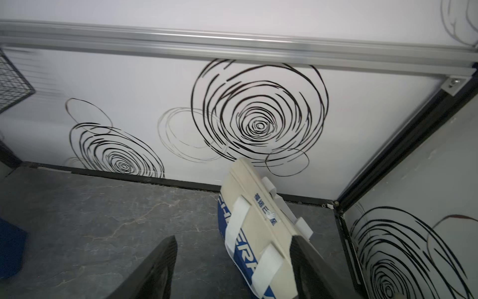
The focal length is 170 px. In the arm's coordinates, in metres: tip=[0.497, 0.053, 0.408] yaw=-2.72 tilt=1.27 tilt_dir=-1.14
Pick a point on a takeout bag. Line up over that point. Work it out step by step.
Takeout bag: pixel (258, 228)
Going straight down, the gripper lands: below the image
Offset right in the image ≈ 0.035 m
Offset up in the image ≈ 0.078 m
Image right, in the arm's axes = (cos(yaw), sin(yaw)) = (cos(-2.72), sin(-2.72)) = (-0.912, -0.409)
Image up, in the arm's axes = (-sin(yaw), cos(yaw)) = (0.409, -0.912)
Move = offset right × image right + offset up × image up = 0.035 × (-0.912, -0.409) + 0.078 × (0.409, -0.912) = (0.000, -0.085) m
Goal = tip + move = (0.497, 0.053) + (0.000, -0.085) = (0.497, -0.032) m
Distance to move = √(0.000² + (-0.085)²) = 0.085 m
Lined up to begin with (within 0.02 m)? 0.085 ≥ 0.02, so no
